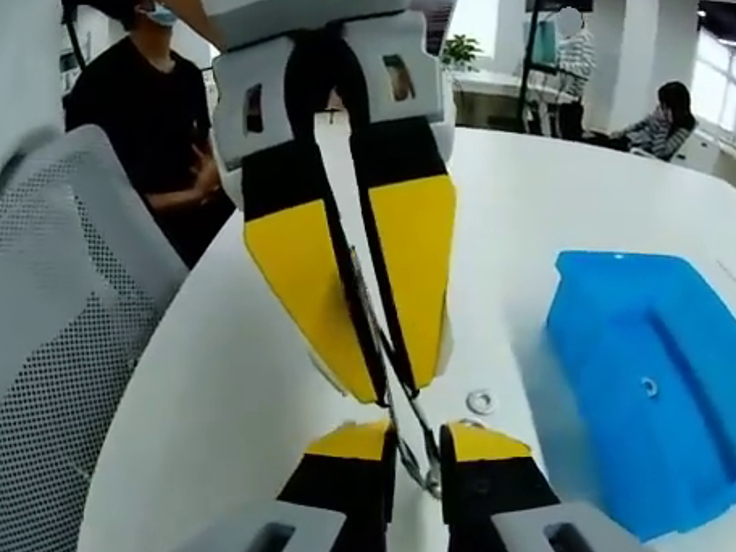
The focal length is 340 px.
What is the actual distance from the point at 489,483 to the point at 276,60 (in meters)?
0.141

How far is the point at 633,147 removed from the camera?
4.788ft

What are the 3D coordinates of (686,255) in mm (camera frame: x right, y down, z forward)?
(352, -21, 257)

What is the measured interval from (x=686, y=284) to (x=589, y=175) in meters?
0.349

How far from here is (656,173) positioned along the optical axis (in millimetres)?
493

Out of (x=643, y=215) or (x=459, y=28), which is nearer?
(x=643, y=215)

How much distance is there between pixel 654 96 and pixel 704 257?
4021 mm

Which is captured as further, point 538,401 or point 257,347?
point 257,347

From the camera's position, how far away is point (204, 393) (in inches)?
6.69

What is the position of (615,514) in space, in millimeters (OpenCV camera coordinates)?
(106, 112, 95)

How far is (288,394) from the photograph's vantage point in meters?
0.171

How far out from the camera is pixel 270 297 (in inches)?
9.16

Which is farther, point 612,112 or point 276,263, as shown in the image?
point 612,112

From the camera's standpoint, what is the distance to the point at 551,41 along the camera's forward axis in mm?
1237

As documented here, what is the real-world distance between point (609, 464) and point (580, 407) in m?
0.040

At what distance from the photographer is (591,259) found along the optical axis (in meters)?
0.172

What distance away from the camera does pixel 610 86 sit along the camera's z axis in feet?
9.975
